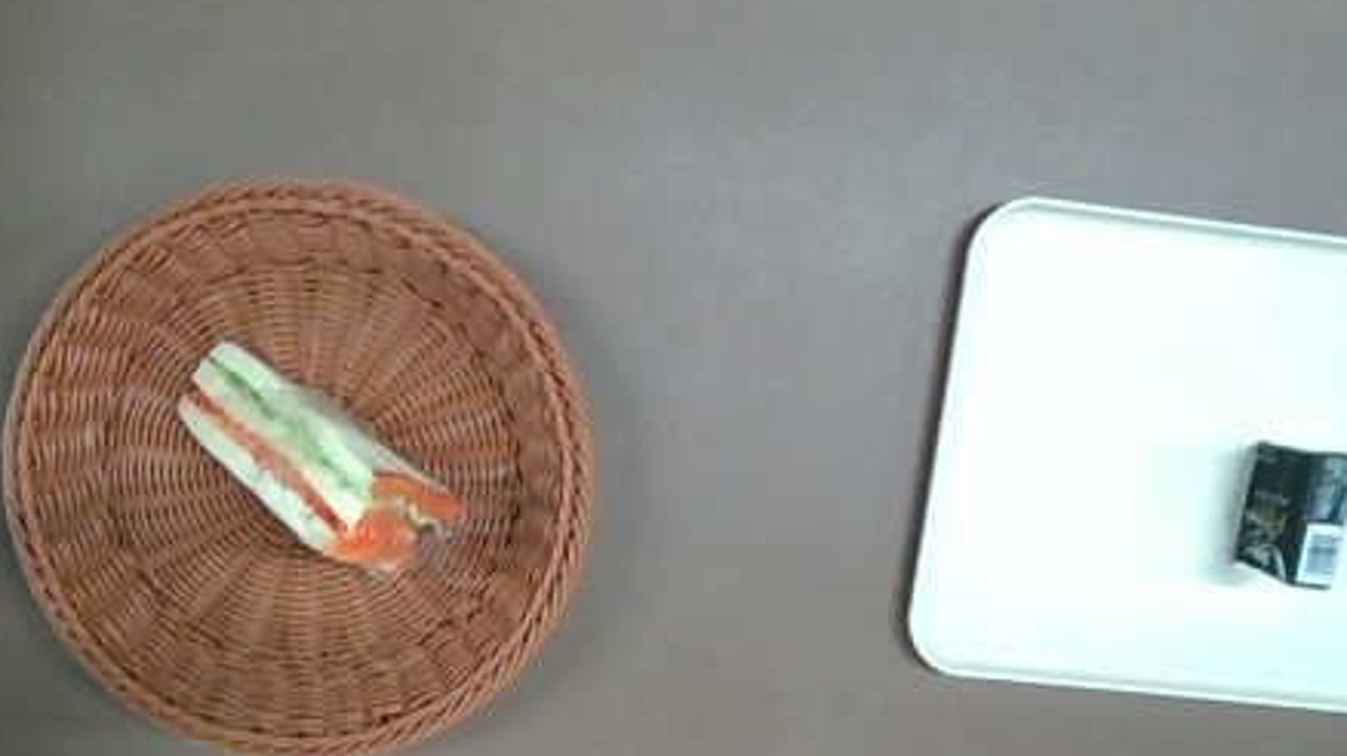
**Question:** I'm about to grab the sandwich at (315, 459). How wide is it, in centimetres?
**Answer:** approx. 5.8 cm

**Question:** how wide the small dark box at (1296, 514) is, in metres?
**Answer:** approx. 0.054 m

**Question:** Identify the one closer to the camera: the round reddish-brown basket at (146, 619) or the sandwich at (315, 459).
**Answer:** the sandwich

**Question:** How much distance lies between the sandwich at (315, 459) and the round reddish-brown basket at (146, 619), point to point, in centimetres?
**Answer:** approx. 16.2 cm

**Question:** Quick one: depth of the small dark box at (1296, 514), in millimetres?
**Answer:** approx. 633 mm

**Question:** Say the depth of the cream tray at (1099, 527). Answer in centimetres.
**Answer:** approx. 67.2 cm

